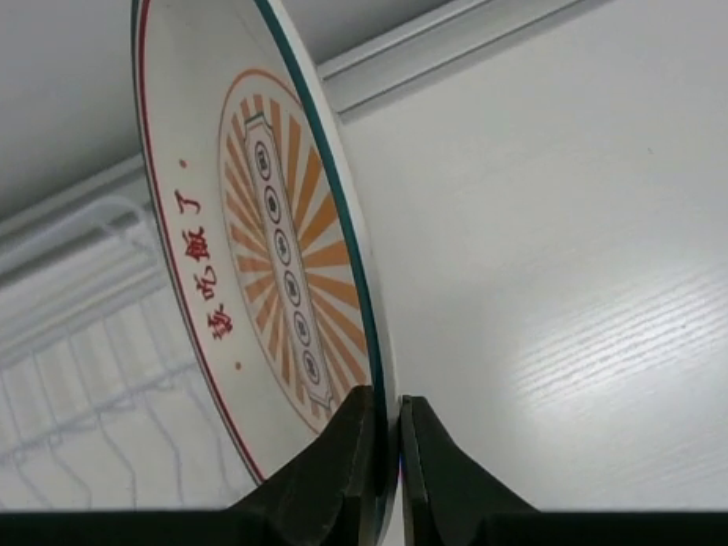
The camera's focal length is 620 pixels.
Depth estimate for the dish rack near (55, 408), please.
The dish rack near (55, 408) has a depth from the camera of 455 millimetres.

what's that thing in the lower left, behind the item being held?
a white wire rack

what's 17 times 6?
102

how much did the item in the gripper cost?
Can't tell its price from the photo.

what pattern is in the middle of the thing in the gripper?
orange sunburst rays

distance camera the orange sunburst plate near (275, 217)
Seen from the camera, the orange sunburst plate near (275, 217) lies at a depth of 198 millimetres.

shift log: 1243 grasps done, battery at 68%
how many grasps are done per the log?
The log says 1243 grasps are done.

